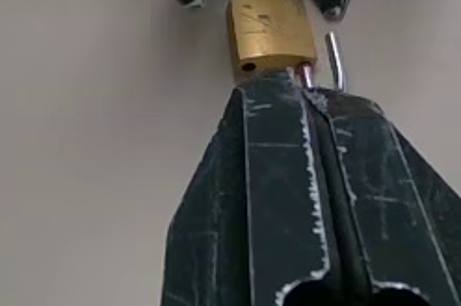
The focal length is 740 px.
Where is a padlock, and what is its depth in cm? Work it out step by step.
Position in the image: (272, 34)
Endpoints: (227, 25), (313, 25)
Span in the image = 313 − 227 = 86 px
Actual span ≈ 2.4 cm
Distance from the camera = focal length × actual span / span in the image = 740 × 2.4 / 86 = 20.7 cm
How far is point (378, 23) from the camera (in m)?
0.212
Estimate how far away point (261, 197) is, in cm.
6.7
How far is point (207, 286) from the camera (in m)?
0.061
